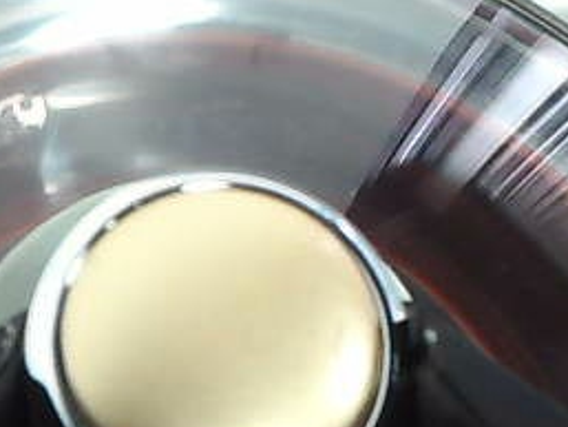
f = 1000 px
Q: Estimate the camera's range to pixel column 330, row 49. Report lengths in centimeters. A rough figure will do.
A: 23 centimeters
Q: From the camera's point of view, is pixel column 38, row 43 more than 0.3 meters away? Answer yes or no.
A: no
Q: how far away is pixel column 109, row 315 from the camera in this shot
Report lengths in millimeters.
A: 116 millimeters
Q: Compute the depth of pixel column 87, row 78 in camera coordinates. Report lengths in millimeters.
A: 225 millimeters
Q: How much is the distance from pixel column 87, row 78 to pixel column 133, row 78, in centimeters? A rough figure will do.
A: 1 centimeter
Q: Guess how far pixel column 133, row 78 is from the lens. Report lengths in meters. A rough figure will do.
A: 0.23 meters
